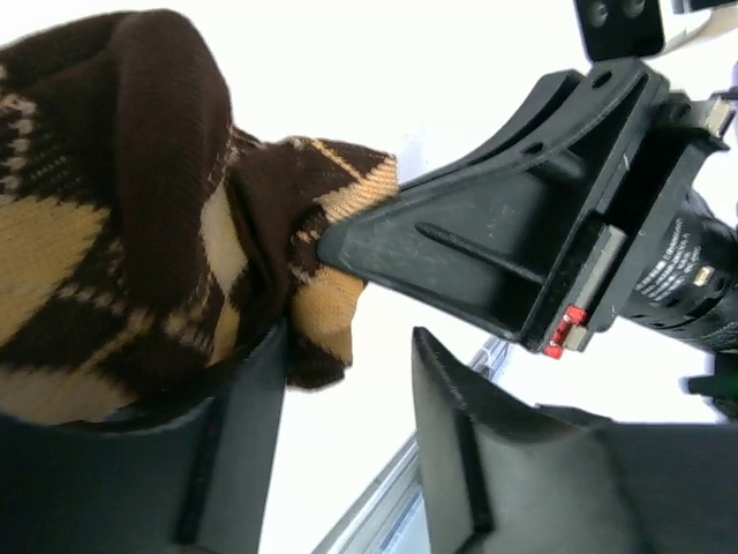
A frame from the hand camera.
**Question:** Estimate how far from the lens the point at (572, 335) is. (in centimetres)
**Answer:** About 15.2 centimetres

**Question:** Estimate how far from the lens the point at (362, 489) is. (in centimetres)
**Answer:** About 28.6 centimetres

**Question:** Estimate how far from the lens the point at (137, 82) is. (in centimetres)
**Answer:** About 8.3 centimetres

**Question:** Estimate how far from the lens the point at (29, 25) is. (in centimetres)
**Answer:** About 8.3 centimetres

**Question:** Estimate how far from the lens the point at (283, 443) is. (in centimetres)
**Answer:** About 19.1 centimetres

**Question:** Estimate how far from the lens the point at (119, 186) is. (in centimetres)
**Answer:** About 8.7 centimetres

